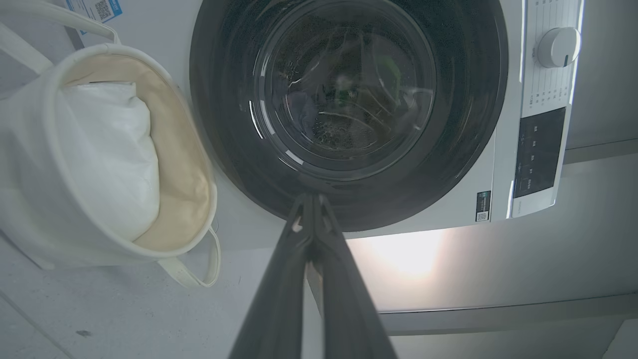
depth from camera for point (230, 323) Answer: 72.8cm.
